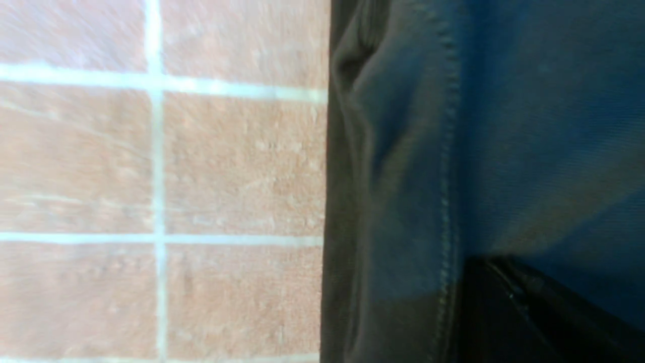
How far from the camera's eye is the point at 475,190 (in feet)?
0.391

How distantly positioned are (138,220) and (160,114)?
0.095 ft

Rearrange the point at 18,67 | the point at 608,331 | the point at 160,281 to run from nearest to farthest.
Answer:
the point at 608,331 → the point at 18,67 → the point at 160,281

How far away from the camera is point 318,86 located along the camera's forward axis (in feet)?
0.380

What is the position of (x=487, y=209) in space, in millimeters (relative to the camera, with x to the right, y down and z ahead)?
(43, 6, 120)

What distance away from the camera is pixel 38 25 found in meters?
0.102

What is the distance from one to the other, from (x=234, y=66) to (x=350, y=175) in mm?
40

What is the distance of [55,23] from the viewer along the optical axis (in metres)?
0.102

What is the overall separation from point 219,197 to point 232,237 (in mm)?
12

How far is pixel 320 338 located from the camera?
0.139 metres

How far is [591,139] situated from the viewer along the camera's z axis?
4.72 inches

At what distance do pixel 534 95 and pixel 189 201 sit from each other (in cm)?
9.4

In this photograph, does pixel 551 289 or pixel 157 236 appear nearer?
pixel 551 289

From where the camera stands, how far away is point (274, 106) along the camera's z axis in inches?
4.56

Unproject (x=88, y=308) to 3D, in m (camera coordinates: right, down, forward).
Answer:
(-0.065, 0.033, 0.126)

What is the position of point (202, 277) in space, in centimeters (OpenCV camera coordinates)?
(-3.4, 2.5, 12.8)

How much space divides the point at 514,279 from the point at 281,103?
7.0 cm

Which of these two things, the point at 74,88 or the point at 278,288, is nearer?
the point at 74,88

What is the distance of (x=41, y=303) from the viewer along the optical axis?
12.3 centimetres

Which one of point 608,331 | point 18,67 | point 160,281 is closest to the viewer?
point 608,331

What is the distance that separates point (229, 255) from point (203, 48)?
0.182 ft

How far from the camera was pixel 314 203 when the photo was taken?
0.412ft

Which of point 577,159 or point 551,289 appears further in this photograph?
point 577,159
